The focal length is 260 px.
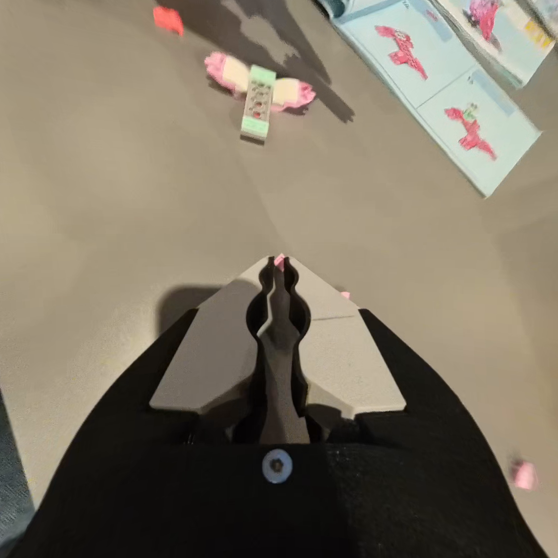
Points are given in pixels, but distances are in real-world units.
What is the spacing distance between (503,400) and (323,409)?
18.6 cm

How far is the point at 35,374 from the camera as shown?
0.376ft

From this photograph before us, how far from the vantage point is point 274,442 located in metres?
0.13

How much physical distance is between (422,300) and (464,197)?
10.4 centimetres

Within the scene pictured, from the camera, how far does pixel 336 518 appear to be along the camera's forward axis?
43 millimetres

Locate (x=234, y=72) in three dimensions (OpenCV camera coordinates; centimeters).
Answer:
(-2.8, -13.1, 17.1)

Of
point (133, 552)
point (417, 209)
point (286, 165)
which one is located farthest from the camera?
point (417, 209)

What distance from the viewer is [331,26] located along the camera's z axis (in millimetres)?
224

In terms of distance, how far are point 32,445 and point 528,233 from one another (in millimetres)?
354

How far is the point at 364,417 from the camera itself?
62mm

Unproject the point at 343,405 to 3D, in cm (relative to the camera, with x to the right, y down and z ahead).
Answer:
(1.6, 3.1, 6.4)

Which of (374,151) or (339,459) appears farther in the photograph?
(374,151)

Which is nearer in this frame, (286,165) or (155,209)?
(155,209)

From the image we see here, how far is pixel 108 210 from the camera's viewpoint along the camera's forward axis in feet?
0.46

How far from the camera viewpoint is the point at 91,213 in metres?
0.14

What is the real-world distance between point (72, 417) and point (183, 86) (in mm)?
195

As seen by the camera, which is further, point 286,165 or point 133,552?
point 286,165

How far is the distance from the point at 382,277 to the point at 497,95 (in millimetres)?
248

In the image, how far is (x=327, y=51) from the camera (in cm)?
21.5

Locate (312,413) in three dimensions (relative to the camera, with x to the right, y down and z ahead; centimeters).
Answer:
(0.9, 3.8, 7.3)

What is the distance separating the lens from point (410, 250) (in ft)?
0.61

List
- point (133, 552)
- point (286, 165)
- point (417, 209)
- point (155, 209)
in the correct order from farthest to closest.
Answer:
1. point (417, 209)
2. point (286, 165)
3. point (155, 209)
4. point (133, 552)

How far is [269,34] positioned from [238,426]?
0.884 ft
